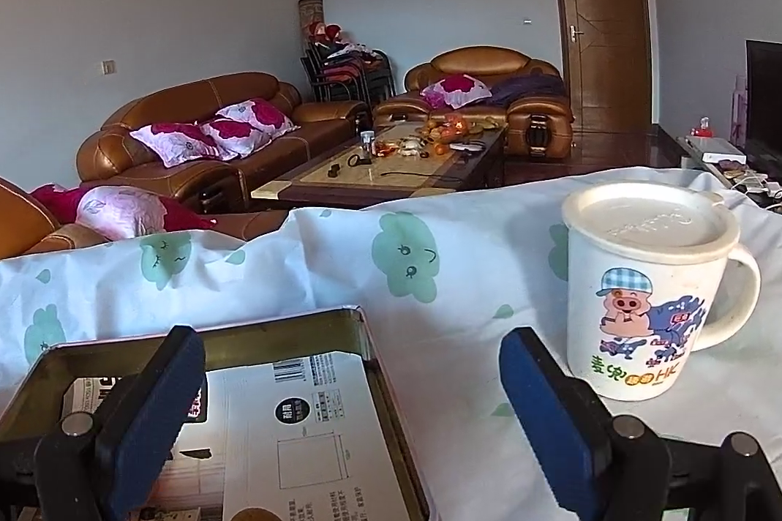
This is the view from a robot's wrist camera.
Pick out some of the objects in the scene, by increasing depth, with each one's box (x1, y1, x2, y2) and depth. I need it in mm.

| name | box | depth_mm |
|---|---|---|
| white cartoon mug | [563, 182, 761, 401] | 160 |
| pink floral pillow | [75, 185, 214, 241] | 1256 |
| wooden coffee table | [251, 121, 505, 209] | 1761 |
| brown leather sofa | [77, 72, 369, 214] | 2280 |
| pink floral pillow | [130, 123, 221, 168] | 2319 |
| pink floral pillow | [200, 117, 271, 160] | 2651 |
| brown leather sofa | [373, 46, 573, 159] | 3041 |
| pink floral pillow | [215, 98, 297, 140] | 3088 |
| pink floral pillow | [421, 75, 492, 109] | 3437 |

